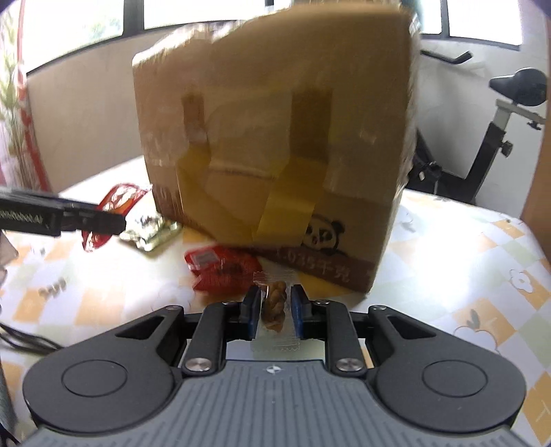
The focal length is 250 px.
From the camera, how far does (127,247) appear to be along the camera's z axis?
282mm

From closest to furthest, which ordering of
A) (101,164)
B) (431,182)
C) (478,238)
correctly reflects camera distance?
(478,238) < (431,182) < (101,164)

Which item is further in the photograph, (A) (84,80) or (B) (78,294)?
(A) (84,80)

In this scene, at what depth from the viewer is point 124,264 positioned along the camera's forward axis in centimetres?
25.4

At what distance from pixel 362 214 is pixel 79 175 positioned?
1389 millimetres

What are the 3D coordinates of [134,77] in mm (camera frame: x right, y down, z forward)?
(-167, -178, 235)

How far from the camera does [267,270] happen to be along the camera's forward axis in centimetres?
24.0

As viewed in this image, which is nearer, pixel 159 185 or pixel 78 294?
pixel 78 294

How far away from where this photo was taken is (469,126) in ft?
2.703

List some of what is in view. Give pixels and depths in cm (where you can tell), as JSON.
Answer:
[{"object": "clear-wrapped twisted dough stick", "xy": [274, 303]}, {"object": "gold-foil packet", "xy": [152, 232], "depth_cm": 29.7}]

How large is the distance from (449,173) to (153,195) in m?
0.957

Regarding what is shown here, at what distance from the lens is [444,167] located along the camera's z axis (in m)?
1.033

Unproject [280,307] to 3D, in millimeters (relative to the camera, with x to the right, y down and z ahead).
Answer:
(3, 42, 128)

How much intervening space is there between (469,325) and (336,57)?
0.767 ft

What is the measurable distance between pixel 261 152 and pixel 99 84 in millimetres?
1212

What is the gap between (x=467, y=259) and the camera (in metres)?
0.235

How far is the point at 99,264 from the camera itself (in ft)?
0.833

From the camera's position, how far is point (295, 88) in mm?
155
